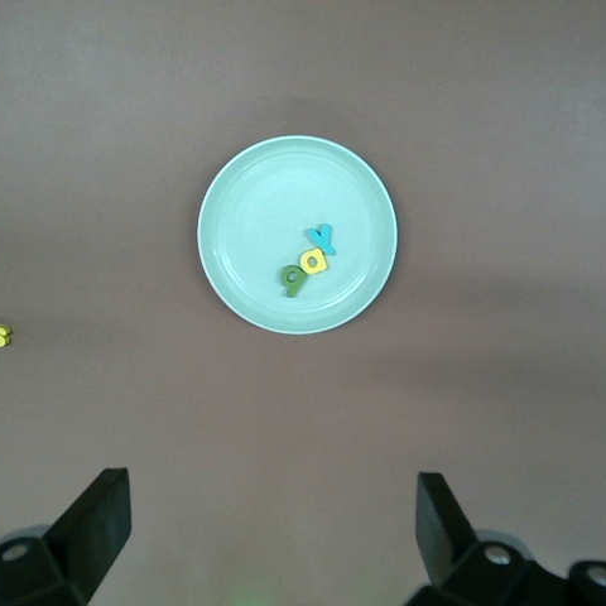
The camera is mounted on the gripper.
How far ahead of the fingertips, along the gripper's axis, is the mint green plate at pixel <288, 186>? 34.8cm.
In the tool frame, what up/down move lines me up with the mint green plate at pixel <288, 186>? 14.0cm up.
